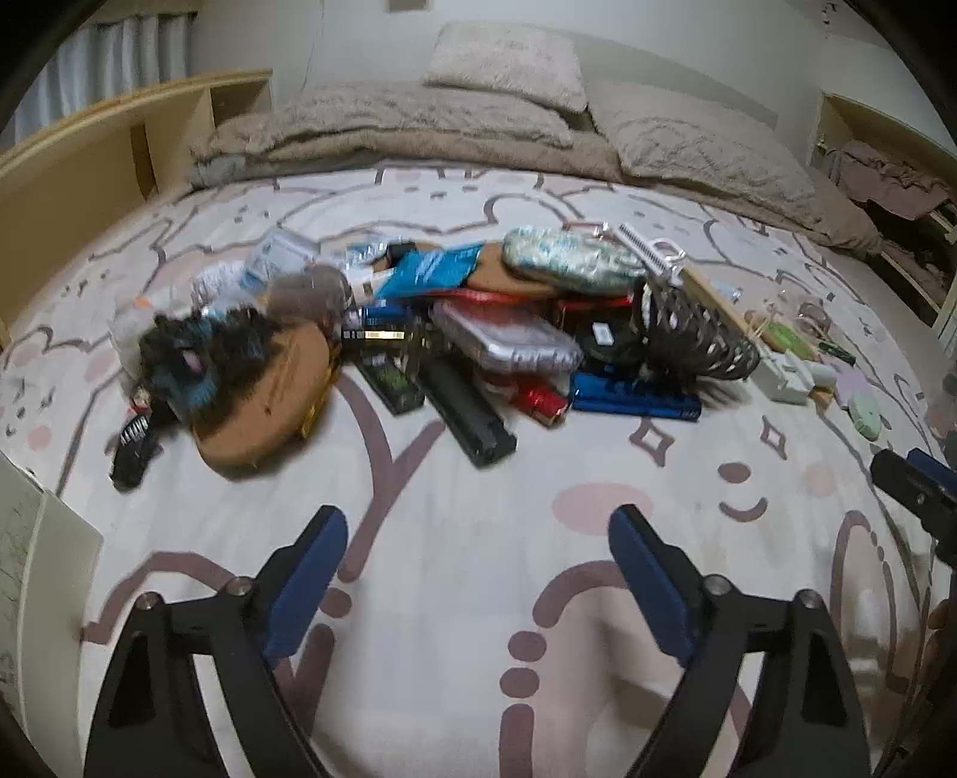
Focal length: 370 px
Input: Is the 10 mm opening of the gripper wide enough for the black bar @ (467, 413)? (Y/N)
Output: N.
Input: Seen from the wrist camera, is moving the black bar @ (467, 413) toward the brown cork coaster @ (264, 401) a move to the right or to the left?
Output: Left.
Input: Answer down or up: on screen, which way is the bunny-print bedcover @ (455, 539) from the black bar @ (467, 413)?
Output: Down.
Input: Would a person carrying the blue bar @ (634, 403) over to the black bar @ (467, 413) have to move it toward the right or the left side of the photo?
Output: Left.
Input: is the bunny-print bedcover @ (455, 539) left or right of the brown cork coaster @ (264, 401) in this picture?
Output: Right.
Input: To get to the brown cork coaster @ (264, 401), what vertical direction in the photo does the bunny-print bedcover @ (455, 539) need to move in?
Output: Up.
